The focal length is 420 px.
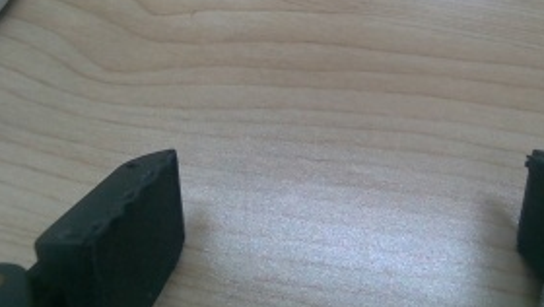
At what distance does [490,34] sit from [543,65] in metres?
0.02

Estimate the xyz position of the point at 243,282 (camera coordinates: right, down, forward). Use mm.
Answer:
(-6, 30, 100)

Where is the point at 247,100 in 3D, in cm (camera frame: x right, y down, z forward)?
(-0.7, -1.6, 12.5)

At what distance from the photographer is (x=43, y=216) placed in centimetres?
11.3

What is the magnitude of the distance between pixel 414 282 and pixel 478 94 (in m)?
0.06

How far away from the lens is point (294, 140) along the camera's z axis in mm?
117

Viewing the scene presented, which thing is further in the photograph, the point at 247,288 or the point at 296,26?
the point at 296,26

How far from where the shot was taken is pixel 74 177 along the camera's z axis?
11.8cm

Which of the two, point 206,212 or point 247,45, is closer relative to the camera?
point 206,212

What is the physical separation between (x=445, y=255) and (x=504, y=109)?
4.8cm

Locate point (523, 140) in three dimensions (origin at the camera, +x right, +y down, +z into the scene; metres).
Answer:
(0.070, -0.003, 0.110)

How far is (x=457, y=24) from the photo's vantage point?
13.1 cm

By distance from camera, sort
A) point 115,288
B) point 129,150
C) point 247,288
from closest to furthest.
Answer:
1. point 115,288
2. point 247,288
3. point 129,150

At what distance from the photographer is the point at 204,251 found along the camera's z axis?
10.5 cm

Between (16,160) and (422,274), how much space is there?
11.1 cm

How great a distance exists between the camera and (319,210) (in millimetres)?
107

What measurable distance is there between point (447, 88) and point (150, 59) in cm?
9.1

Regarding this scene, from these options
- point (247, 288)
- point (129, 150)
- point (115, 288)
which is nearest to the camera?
point (115, 288)

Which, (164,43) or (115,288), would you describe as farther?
(164,43)

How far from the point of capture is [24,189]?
0.12 m

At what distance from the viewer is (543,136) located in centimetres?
11.0

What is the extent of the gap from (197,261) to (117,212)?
0.04 metres

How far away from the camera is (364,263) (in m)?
0.10
